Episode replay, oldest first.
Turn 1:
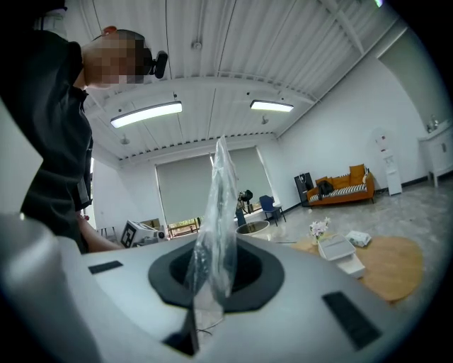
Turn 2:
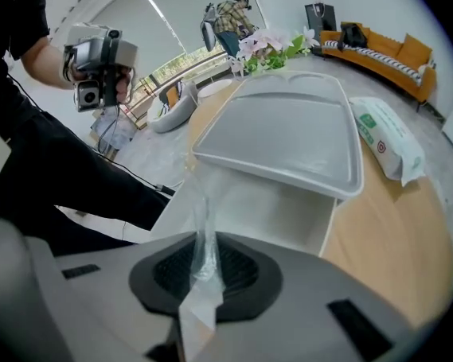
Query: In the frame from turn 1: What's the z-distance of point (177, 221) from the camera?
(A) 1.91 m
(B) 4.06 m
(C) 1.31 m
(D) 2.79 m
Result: (D)
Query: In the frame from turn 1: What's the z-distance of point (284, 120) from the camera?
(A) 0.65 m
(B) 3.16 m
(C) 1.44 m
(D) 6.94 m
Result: (B)
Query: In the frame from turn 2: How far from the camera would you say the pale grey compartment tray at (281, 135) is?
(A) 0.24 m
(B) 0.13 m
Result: (B)
